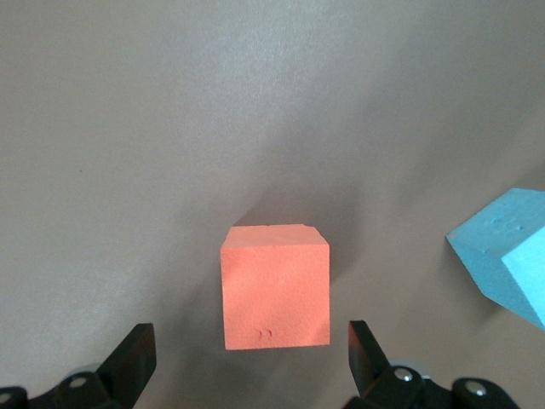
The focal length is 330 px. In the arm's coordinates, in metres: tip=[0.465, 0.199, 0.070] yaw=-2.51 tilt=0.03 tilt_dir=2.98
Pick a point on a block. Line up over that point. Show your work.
Block: at (275, 266)
Where the gripper would land: (253, 307)
Error right in the image ≈ 0.013 m
Error up in the image ≈ 0.024 m
Image right, in the arm's axes = (cos(yaw), sin(yaw)) = (cos(-2.51), sin(-2.51)) = (-0.807, -0.590)
Image up, in the arm's axes = (-sin(yaw), cos(yaw)) = (0.590, -0.807)
Move = error right × image right + error up × image up = 0.013 × (-0.807, -0.590) + 0.024 × (0.590, -0.807) = (0.004, -0.027) m
Goal = tip + move = (0.465, 0.199) + (0.004, -0.027) = (0.469, 0.172) m
Distance to move = √(0.004² + (-0.027)²) = 0.027 m
Lined up before the move (within 0.02 m)? 0.027 ≥ 0.02, so no
